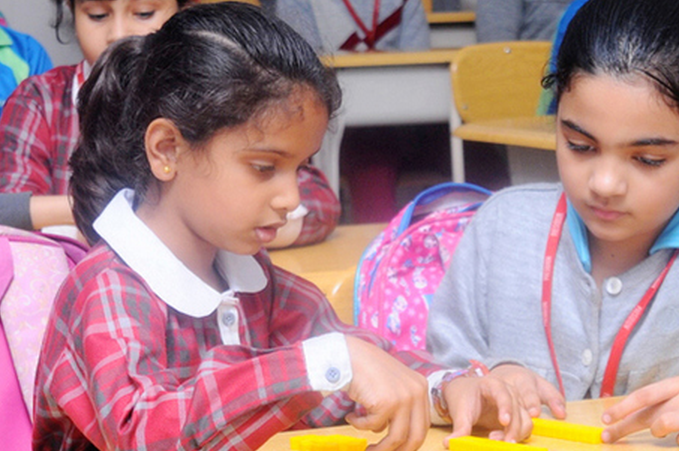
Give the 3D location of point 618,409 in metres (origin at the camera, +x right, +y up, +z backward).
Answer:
(0.21, -0.14, -1.20)

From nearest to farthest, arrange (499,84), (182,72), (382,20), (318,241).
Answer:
(182,72)
(318,241)
(499,84)
(382,20)

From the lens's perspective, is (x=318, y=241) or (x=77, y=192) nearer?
(x=77, y=192)

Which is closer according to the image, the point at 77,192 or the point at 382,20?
the point at 77,192

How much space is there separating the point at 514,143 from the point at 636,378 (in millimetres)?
1770

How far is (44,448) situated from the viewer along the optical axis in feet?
4.48

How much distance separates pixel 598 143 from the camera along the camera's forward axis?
1.46 meters

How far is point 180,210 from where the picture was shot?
1.33 meters

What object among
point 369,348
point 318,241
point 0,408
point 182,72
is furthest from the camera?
point 318,241

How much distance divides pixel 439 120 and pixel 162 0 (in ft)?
7.10

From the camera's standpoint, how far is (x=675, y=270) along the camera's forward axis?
150 cm

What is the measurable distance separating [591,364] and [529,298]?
3.5 inches

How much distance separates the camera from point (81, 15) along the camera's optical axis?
7.98 ft

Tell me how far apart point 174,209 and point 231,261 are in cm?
7

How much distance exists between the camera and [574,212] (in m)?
1.54

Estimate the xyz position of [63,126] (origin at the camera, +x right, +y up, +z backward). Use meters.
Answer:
(-0.43, 0.15, -2.40)

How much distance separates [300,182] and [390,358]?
4.14 feet

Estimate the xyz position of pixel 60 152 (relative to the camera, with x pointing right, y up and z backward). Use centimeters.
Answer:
(-43, 11, -239)

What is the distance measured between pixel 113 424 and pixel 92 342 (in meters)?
0.09

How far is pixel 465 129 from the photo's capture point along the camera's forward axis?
352 cm

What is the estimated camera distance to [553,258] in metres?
1.55

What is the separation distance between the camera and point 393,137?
16.5 feet

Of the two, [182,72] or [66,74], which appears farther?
[66,74]
